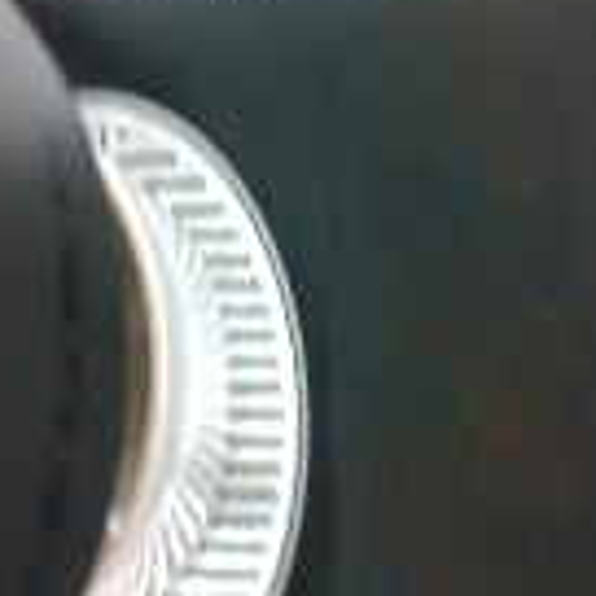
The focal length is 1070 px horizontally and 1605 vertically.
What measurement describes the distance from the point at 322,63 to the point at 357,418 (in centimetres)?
8.7

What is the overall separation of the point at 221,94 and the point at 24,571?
0.838 ft

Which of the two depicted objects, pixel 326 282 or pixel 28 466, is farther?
pixel 326 282

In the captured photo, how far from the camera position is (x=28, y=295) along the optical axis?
0.468ft

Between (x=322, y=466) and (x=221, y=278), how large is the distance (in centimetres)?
5.8

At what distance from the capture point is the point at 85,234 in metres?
0.17

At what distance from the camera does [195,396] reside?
33.7 centimetres

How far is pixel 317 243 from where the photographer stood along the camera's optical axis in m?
0.39

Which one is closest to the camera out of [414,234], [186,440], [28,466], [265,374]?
[28,466]

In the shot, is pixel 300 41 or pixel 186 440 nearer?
pixel 186 440

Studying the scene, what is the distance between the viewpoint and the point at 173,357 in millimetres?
291

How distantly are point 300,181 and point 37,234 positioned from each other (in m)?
0.24

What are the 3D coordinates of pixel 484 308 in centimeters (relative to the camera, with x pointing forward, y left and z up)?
(37.9, -6.6, -0.3)

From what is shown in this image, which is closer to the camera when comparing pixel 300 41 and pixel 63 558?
pixel 63 558

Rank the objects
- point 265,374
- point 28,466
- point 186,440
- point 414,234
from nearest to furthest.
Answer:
point 28,466 < point 186,440 < point 265,374 < point 414,234

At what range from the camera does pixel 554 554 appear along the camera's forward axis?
1.216 feet

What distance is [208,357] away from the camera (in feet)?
1.14

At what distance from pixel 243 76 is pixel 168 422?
0.439 feet

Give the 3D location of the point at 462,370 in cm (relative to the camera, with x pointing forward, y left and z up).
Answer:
(37.8, -5.8, -1.7)

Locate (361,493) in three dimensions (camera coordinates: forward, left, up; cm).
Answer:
(37.7, -2.2, -4.6)

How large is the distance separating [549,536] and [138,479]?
163 mm

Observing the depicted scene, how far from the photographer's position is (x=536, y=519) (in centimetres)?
37.2

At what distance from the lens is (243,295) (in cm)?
36.2
